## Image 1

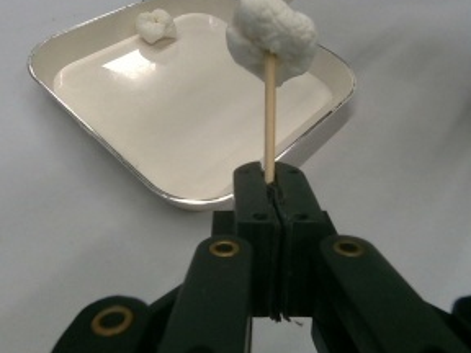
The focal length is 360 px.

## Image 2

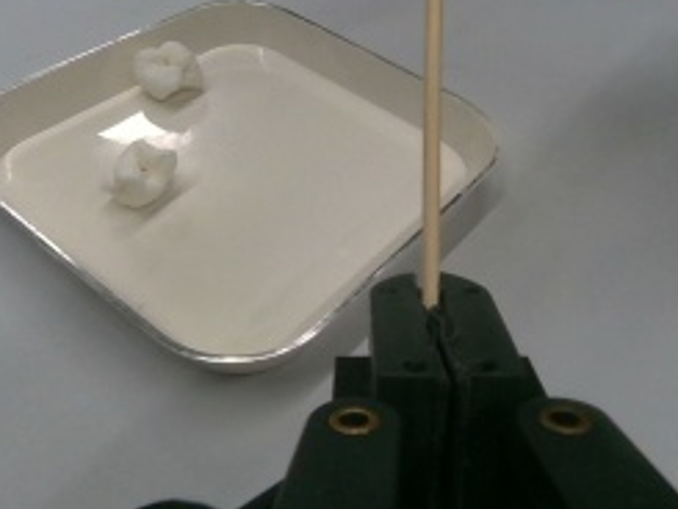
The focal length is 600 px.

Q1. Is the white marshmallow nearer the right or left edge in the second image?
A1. Left.

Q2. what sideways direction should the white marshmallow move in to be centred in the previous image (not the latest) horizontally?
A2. Right.

